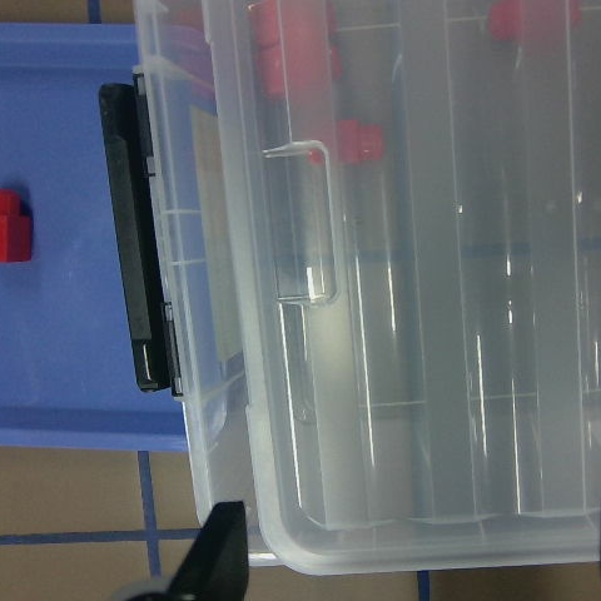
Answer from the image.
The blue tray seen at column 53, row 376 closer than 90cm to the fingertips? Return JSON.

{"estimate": true}

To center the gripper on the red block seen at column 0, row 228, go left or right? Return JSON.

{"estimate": "left"}

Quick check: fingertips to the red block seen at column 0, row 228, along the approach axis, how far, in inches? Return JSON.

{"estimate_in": 11.7}

